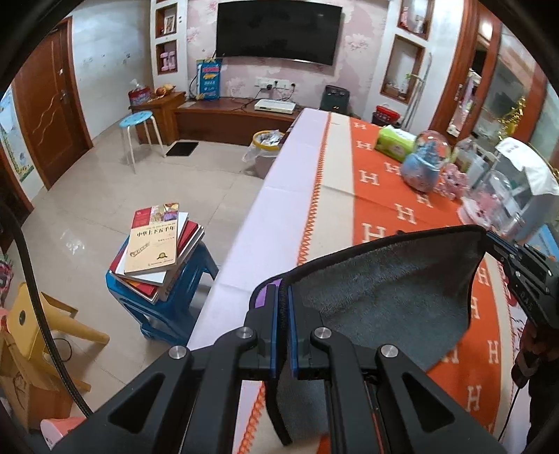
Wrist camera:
Report the depth value at the surface at (113, 109). Answer in millimetres.
Answer: about 2079mm
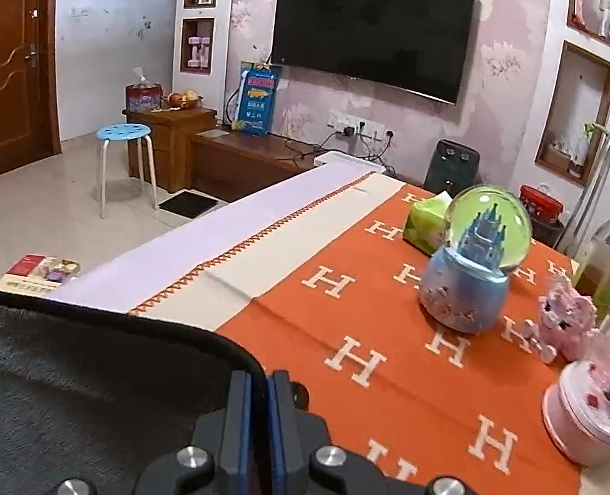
Report the depth value at the surface at (440, 415). Answer in millimetres.
Answer: about 293mm
